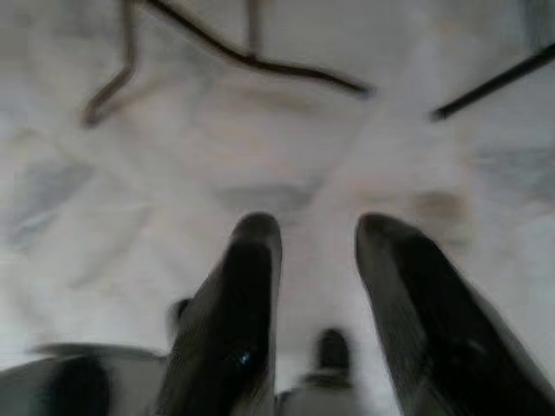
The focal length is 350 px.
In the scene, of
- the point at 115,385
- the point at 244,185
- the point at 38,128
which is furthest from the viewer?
the point at 38,128

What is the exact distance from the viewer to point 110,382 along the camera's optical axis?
25.9 cm

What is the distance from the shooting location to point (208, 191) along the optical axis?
745 millimetres

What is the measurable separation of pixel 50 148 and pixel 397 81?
2.669ft

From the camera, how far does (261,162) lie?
2.441 feet

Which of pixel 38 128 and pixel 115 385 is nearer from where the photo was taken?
pixel 115 385

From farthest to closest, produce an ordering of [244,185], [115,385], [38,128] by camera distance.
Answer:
[38,128]
[244,185]
[115,385]

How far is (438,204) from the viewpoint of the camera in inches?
25.52

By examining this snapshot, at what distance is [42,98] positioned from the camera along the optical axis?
0.858m

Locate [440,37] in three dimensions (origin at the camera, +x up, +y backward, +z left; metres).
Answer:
(0.376, -0.769, -0.361)

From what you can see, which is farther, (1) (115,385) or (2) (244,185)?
(2) (244,185)

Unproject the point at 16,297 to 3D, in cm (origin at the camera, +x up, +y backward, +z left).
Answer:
(-19.9, -76.9, 57.5)

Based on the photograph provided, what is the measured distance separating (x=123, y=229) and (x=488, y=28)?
91.1 cm

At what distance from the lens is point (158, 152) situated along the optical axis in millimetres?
777

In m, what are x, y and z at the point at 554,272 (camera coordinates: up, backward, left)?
(-0.108, -0.582, -0.461)

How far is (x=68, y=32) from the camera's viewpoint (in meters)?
0.883

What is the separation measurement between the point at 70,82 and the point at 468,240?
0.946 meters

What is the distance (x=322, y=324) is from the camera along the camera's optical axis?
1.988 feet

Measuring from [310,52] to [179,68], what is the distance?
0.992ft

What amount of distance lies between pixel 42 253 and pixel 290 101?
0.647 metres

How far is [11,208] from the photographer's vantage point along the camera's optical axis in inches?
32.15

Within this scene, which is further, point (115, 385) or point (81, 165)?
point (81, 165)

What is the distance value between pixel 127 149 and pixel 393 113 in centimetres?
59.1
